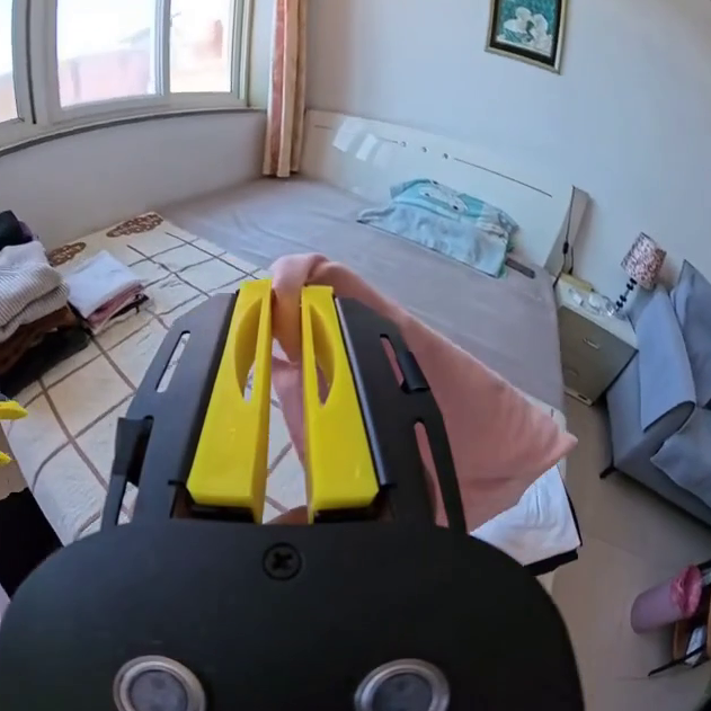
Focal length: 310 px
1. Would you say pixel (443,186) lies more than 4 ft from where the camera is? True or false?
true
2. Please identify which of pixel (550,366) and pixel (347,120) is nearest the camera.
Going with pixel (550,366).
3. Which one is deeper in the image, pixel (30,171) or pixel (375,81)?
Pixel (375,81) is further away.
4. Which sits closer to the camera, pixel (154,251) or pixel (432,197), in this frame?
Pixel (154,251) is the nearer one.
